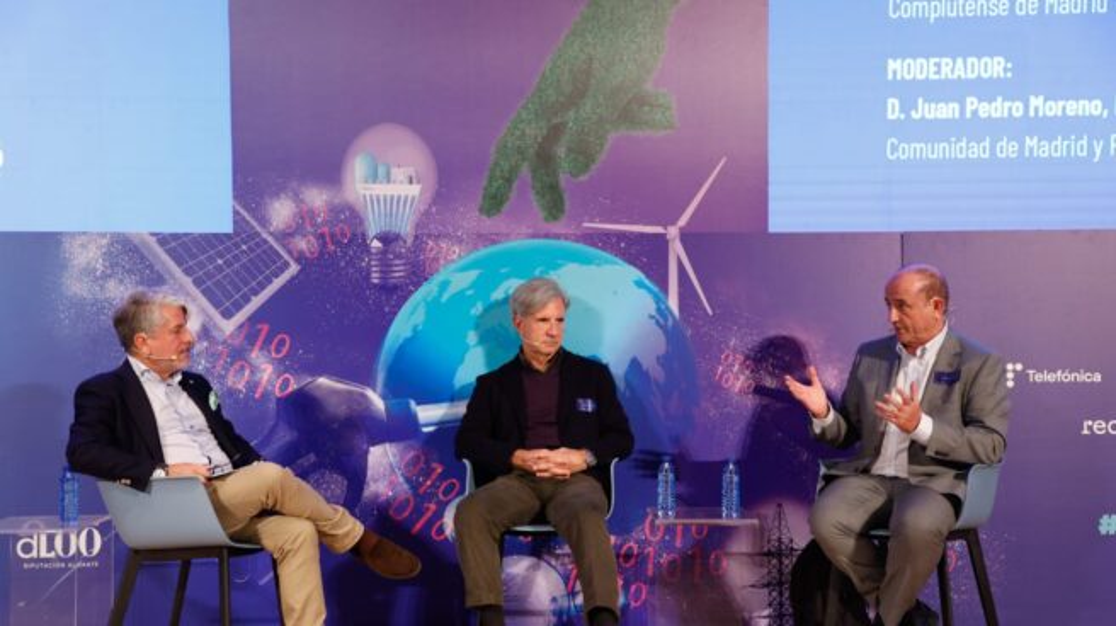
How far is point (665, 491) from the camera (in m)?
5.43
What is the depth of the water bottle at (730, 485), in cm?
541.8
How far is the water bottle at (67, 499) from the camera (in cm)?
526.2
